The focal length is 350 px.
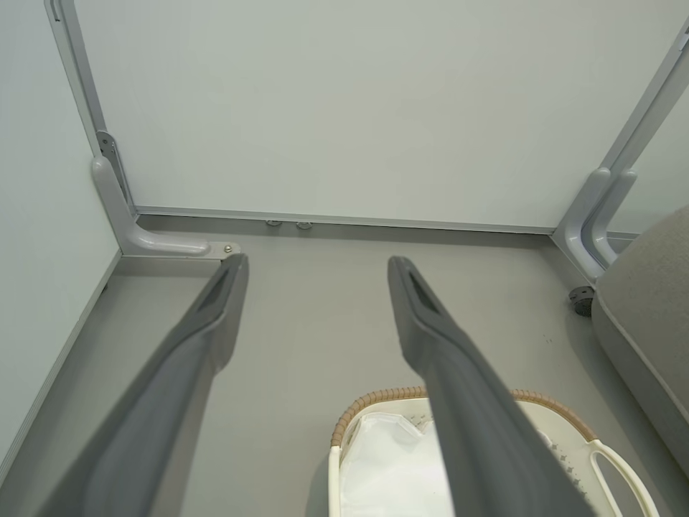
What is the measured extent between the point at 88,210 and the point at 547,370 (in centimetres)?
79.2

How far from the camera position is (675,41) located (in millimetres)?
592

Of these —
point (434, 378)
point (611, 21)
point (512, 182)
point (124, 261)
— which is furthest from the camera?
point (512, 182)

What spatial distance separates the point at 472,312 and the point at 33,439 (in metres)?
0.742

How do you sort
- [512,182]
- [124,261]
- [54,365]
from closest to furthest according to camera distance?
[54,365], [124,261], [512,182]

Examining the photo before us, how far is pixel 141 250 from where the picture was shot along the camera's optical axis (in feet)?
1.909

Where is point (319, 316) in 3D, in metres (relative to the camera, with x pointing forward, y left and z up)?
(0.650, 0.046, -0.106)

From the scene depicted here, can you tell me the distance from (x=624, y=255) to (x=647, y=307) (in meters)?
0.102

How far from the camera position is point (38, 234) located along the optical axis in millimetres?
371

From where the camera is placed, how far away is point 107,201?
0.509 metres

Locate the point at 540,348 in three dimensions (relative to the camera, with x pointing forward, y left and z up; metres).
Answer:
(0.680, -0.357, -0.165)

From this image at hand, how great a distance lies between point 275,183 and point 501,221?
50.4 centimetres

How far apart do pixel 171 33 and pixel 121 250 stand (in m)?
0.365

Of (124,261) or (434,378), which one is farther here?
(124,261)

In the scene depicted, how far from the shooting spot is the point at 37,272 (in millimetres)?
375

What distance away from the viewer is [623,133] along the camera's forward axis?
70.0 centimetres

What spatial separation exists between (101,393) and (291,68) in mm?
576

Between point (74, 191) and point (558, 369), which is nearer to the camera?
point (74, 191)

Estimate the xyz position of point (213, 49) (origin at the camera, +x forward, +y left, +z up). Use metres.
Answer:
(0.506, 0.199, 0.320)

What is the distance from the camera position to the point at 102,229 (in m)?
0.518

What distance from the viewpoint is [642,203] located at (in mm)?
829

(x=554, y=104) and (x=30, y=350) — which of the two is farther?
(x=554, y=104)

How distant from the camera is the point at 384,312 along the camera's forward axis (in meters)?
0.681
